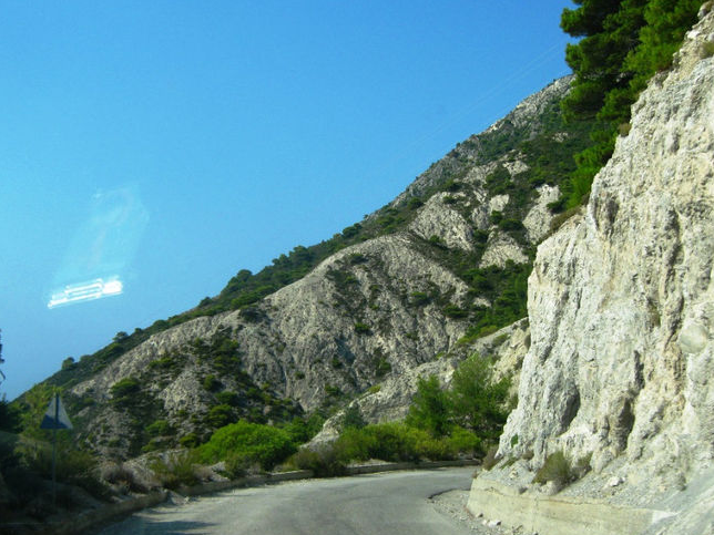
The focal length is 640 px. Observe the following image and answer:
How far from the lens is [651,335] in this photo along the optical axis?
1211 centimetres

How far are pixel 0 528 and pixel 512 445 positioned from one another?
13.0 metres

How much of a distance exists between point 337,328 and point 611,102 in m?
58.2

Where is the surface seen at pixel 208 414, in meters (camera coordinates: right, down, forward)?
(-14.35, 14.30, 62.58)

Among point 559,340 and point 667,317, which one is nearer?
point 667,317

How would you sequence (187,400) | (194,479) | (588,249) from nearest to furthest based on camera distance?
1. (588,249)
2. (194,479)
3. (187,400)

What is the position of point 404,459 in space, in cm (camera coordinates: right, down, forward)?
(287, 1168, 3925)

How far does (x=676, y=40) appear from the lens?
1813cm

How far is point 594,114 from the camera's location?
954 inches

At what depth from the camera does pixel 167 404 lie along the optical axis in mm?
64820

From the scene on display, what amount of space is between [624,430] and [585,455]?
0.96 m

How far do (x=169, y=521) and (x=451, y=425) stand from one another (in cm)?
3661

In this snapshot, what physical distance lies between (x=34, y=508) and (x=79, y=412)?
58.6 m

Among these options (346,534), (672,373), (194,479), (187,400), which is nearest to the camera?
(672,373)

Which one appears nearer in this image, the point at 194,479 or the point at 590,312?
the point at 590,312

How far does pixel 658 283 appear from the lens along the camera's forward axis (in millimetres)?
12309

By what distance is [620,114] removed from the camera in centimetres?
2173

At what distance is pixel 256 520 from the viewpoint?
49.1 feet

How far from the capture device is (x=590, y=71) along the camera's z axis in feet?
77.5

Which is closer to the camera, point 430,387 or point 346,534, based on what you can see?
point 346,534

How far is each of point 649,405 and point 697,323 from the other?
1.87 meters

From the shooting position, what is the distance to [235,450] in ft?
103

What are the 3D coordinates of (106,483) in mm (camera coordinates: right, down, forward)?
(-6668, 5767, 17246)
